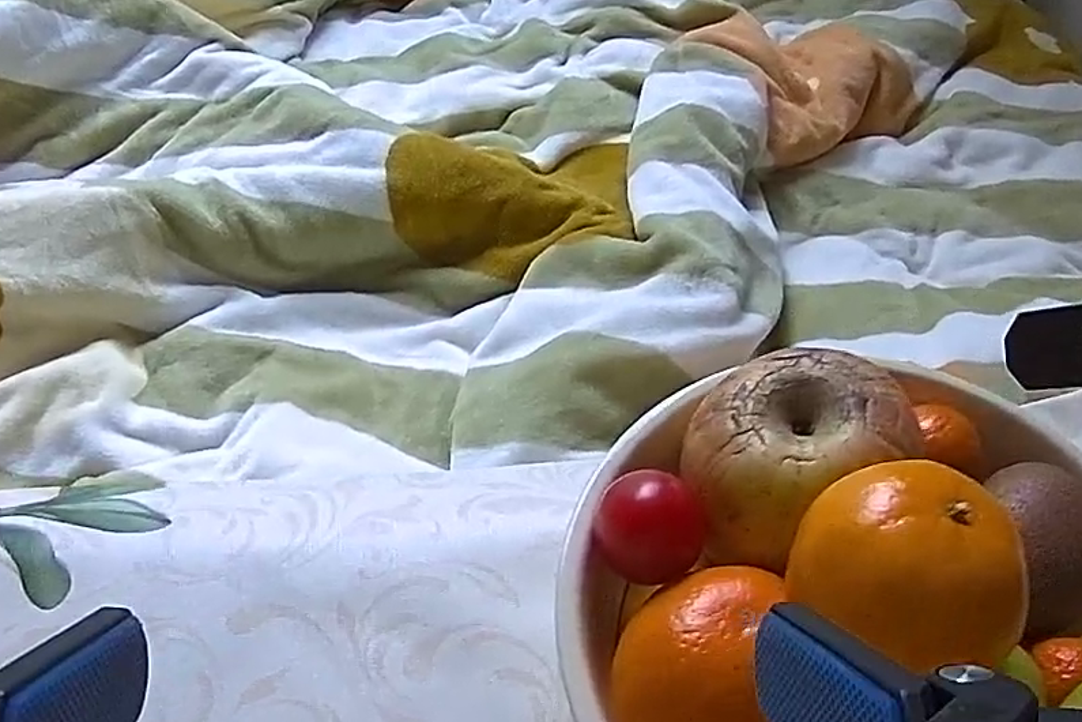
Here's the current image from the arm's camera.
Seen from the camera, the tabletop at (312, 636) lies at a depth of 28 centimeters.
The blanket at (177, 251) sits 65 centimeters from the camera.
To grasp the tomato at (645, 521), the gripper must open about 3 centimeters.
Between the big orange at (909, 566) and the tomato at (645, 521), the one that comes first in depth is the big orange.
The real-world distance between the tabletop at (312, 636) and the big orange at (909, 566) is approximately 17 centimeters.
